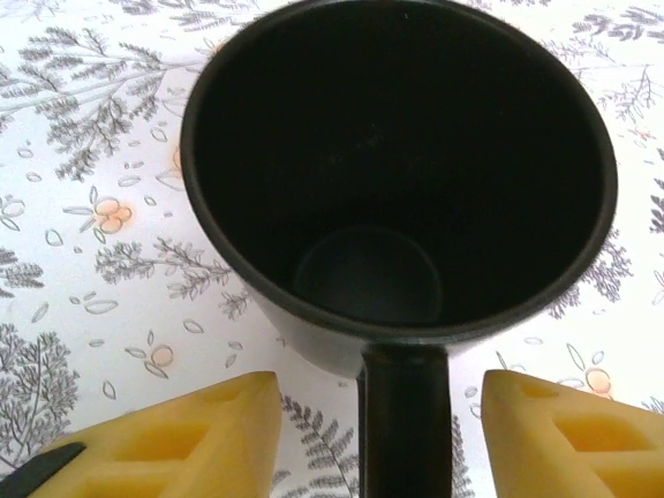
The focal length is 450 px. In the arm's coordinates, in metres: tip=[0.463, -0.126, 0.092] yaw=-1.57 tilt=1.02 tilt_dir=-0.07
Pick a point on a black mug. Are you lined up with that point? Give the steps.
Black mug: at (398, 167)
Where the gripper would land if it went straight down: (381, 390)
Gap right in the picture: about 0.009 m
Gap up in the picture: about 0.076 m
Picture right, in the arm's axes = (cos(yaw), sin(yaw)) = (cos(-1.57), sin(-1.57)) = (0.001, -1.000)
Picture up, in the arm's axes = (-sin(yaw), cos(yaw)) = (1.000, 0.001)
Move = gap right * picture right + gap up * picture up = 0.009 * (0.001, -1.000) + 0.076 * (1.000, 0.001) = (0.076, -0.009) m
Target = tip + move = (0.463, -0.126) + (0.076, -0.009) = (0.539, -0.135) m
Length of the move = sqrt(0.076^2 + (-0.009)^2) = 0.077 m
Lined up (within 0.02 m)? 0.077 >= 0.02, so no
